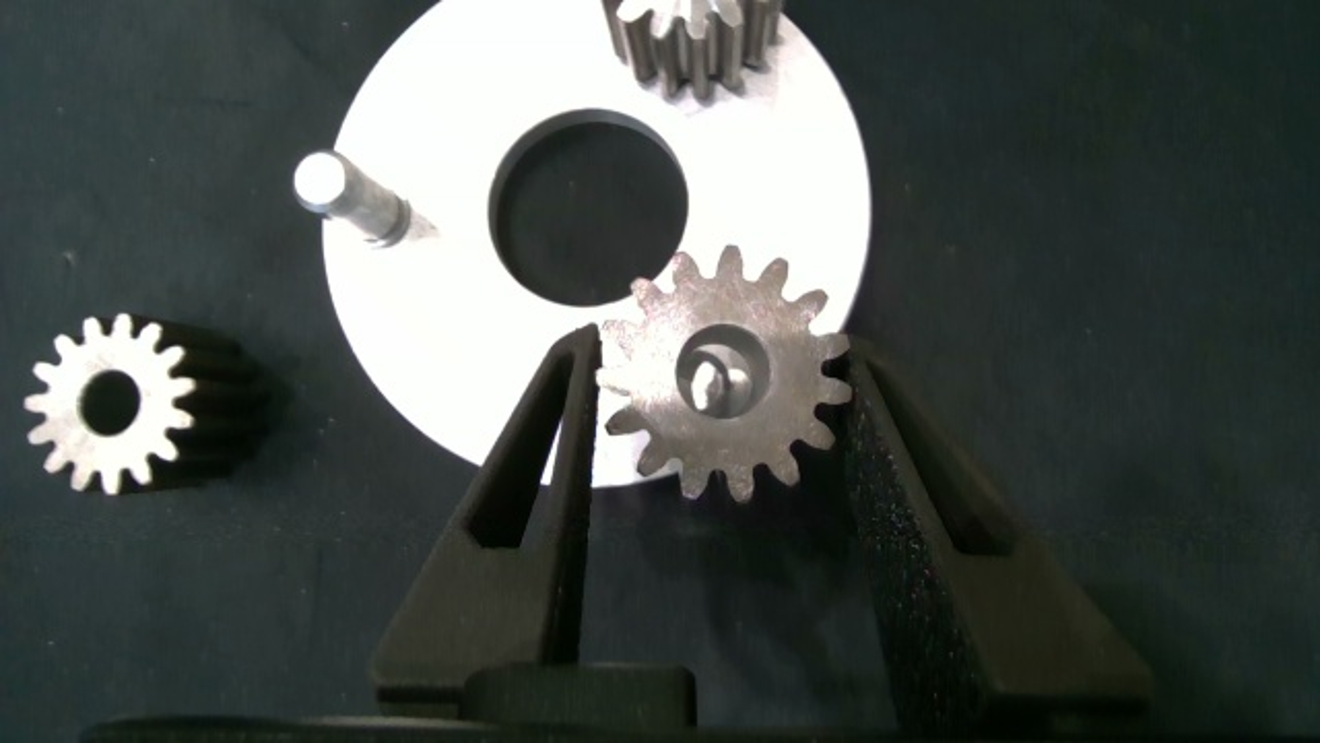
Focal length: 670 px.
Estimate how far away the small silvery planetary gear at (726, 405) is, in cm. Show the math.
Physical size ≈ 3.6 cm
Edge pixels: (715, 274), (734, 499)
Apparent size = √((734 - 715)² + (499 - 274)²) = 226 px
Distance = focal length · physical size / apparent size = 670 · 3.6 / 226 = 10.7 cm
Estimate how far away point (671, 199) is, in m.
0.172
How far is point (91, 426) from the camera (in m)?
0.154
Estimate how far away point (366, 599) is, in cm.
16.9
